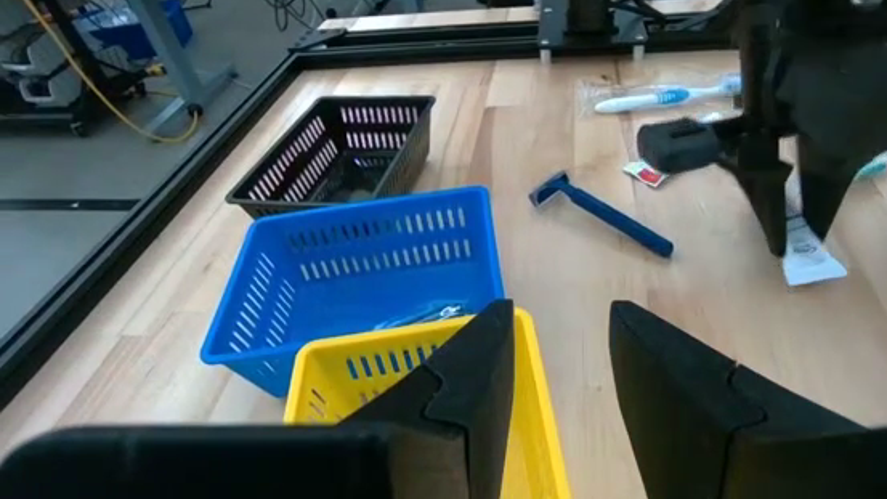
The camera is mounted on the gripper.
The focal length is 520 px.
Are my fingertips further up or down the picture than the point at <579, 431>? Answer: up
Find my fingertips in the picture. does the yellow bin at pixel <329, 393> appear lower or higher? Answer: lower
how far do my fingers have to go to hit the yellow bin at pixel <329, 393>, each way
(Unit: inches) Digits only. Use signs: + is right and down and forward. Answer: -4.1, +4.1, +4.6
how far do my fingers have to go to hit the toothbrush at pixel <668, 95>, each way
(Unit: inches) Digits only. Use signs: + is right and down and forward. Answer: +5.3, -0.5, +16.8
